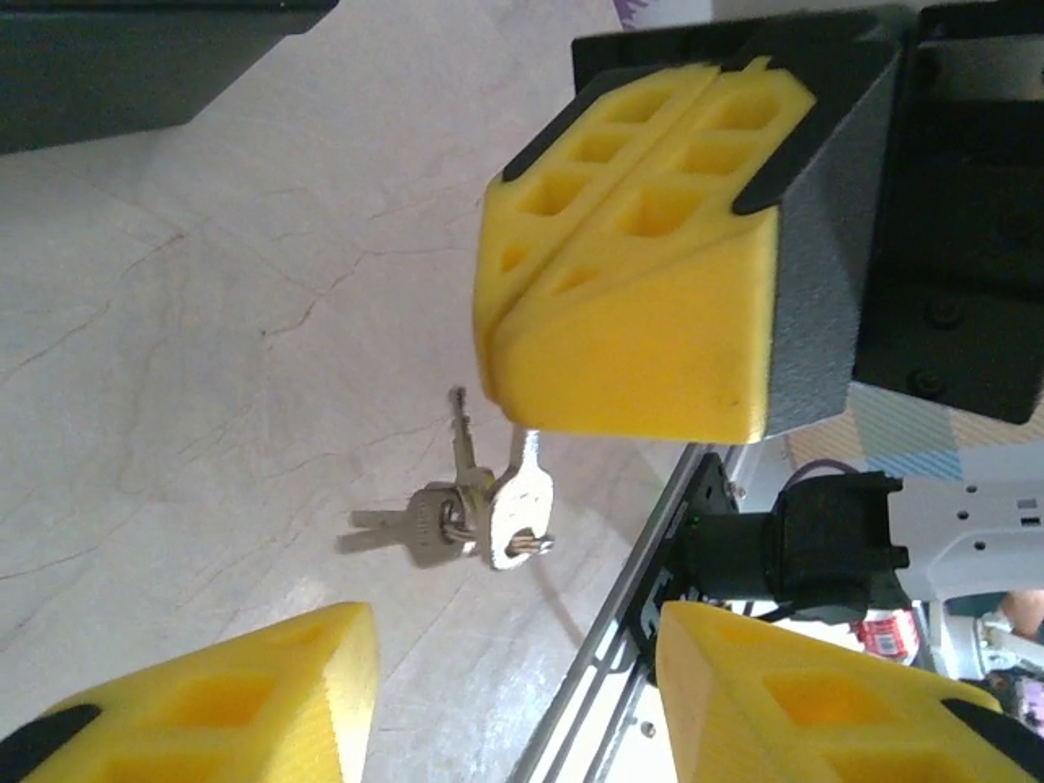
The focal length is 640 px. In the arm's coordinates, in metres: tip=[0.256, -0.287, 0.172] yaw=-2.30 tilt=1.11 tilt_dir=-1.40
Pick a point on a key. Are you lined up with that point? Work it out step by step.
Key: at (513, 537)
Where the gripper would land if it went straight down: (98, 622)
Gap right in the image ≈ 0.026 m
Gap up in the image ≈ 0.018 m
Image right, in the arm's axes = (cos(yaw), sin(yaw)) = (cos(-2.30), sin(-2.30)) = (-0.666, -0.746)
Image up, in the arm's axes = (-sin(yaw), cos(yaw)) = (0.746, -0.666)
Move = gap right × image right + gap up × image up = 0.026 × (-0.666, -0.746) + 0.018 × (0.746, -0.666) = (-0.004, -0.031) m
Target = tip + move = (0.256, -0.287) + (-0.004, -0.031) = (0.252, -0.318) m
Length of the move = √((-0.004)² + (-0.031)²) = 0.031 m
Lined up (within 0.02 m)? 0.031 ≥ 0.02, so no
